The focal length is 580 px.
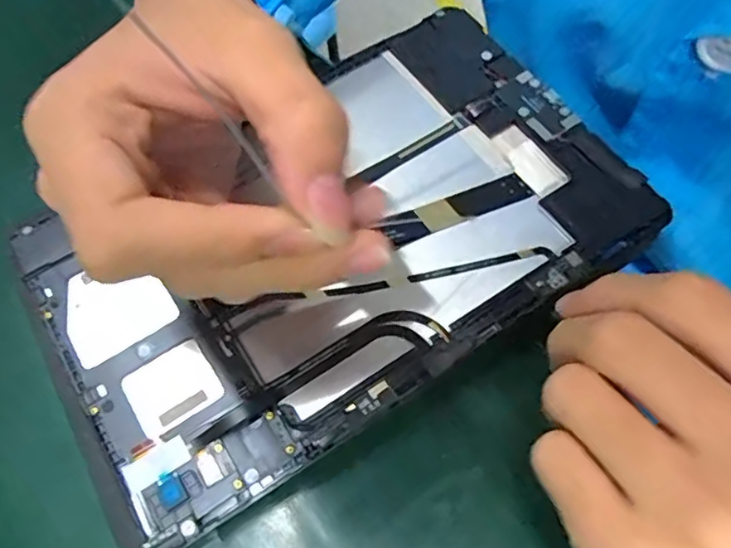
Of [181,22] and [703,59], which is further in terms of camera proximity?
[703,59]

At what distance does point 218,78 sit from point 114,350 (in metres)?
0.12

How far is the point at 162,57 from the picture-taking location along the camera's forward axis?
0.16 meters

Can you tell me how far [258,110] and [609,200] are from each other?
16.1cm

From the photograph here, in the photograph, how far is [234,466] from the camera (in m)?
0.20

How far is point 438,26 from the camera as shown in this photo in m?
0.29

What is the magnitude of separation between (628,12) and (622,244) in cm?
9.7

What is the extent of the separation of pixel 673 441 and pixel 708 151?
15.9 cm

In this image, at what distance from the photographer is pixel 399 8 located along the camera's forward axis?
0.73m

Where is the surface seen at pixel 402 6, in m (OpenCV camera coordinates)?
(0.044, -0.331, 0.730)

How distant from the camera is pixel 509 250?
9.56 inches

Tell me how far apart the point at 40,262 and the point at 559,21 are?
0.26 meters

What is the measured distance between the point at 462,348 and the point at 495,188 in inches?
2.98

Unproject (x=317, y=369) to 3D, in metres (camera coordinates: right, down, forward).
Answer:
(-0.019, 0.036, 0.220)

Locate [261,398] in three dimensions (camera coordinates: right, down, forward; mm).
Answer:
(-39, 46, 212)

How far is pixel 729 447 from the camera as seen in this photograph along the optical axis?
0.14 m

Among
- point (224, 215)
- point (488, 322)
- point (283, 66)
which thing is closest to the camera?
point (224, 215)

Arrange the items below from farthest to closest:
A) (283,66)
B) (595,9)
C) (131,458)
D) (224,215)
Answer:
(595,9), (131,458), (283,66), (224,215)

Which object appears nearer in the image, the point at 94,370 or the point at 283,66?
the point at 283,66

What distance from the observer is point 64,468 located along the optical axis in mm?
638

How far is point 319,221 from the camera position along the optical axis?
0.15 meters

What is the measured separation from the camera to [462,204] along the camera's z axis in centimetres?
25.2
